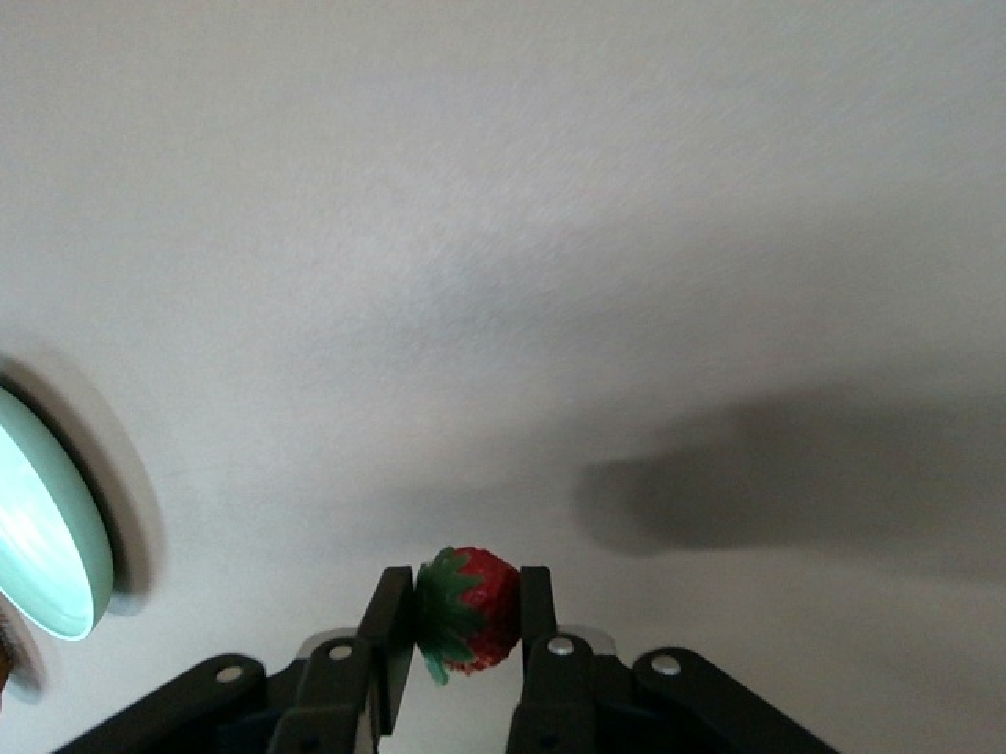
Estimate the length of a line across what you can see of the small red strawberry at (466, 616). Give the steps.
True size ≈ 3.1 cm
Edge pixels: (466, 547), (466, 674)
Size in the image = 674 − 547 = 127 px
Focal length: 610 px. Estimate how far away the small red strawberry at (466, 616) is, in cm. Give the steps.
Distance from the camera = focal length × true size / size in the image = 610 × 3.1 / 127 = 14.9 cm
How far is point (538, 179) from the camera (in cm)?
16.6
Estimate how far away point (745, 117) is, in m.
0.137
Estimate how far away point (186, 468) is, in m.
0.307
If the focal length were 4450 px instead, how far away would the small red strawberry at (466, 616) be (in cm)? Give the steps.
Distance from the camera = focal length × true size / size in the image = 4450 × 3.1 / 127 = 108.6 cm
